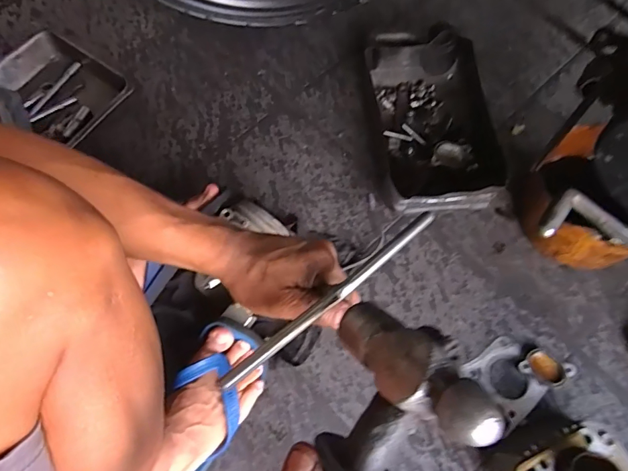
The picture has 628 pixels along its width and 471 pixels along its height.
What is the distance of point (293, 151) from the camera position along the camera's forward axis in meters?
0.713

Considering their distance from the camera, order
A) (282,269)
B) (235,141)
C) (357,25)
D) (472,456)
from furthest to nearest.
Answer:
(357,25) > (235,141) > (472,456) > (282,269)

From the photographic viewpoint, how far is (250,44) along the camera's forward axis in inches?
31.98

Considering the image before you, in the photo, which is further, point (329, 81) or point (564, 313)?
point (329, 81)

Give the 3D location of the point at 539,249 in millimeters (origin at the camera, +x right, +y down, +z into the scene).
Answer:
(331, 20, 622)

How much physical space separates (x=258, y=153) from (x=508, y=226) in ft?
1.358

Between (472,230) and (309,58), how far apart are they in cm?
43.4

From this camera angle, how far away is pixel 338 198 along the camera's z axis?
678mm

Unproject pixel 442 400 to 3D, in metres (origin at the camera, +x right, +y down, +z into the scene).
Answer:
(0.059, 0.075, 0.194)

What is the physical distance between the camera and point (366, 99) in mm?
751

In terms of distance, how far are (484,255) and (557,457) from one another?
26.9cm

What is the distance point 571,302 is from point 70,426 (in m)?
0.620

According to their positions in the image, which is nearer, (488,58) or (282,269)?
(282,269)

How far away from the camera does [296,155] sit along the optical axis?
2.326 ft

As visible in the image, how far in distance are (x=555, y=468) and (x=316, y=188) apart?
0.475 meters

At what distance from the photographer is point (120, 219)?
315 millimetres

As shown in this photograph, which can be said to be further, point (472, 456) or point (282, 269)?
point (472, 456)

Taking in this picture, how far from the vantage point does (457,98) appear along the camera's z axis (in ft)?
2.403

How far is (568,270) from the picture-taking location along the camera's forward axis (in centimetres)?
61.9

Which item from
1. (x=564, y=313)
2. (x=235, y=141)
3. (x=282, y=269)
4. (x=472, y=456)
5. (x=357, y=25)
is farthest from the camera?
(x=357, y=25)

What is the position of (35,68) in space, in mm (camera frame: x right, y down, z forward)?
(-513, -308, 780)

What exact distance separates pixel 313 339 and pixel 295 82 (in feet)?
1.504

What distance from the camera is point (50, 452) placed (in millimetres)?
229
